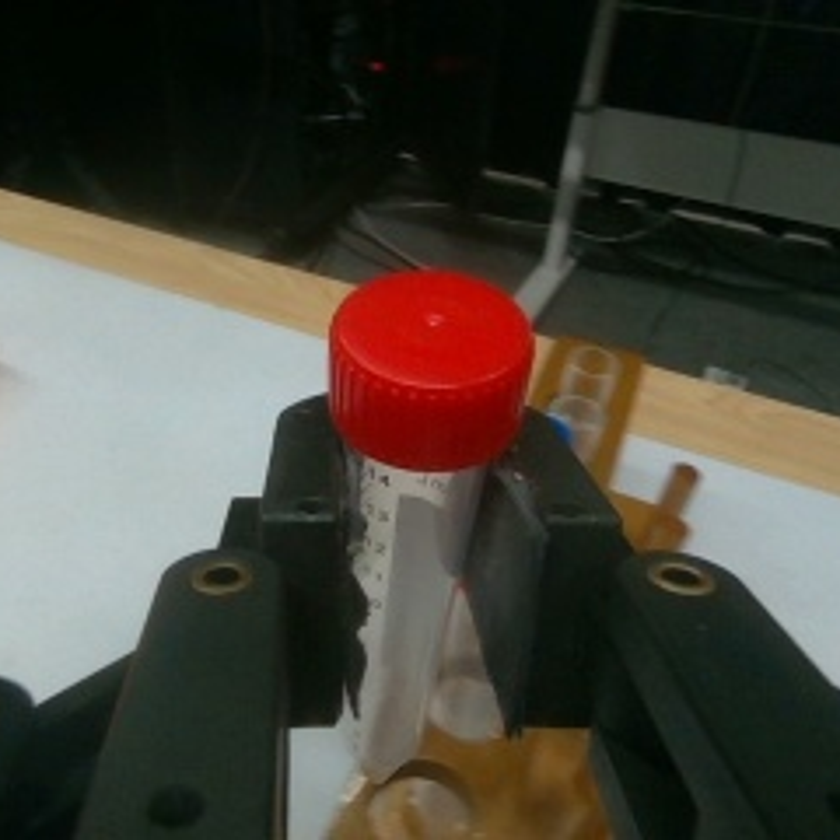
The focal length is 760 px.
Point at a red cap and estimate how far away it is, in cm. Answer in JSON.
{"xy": [432, 337], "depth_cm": 8.1}
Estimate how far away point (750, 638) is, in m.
0.06
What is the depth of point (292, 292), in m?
0.53
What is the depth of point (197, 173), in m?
1.61
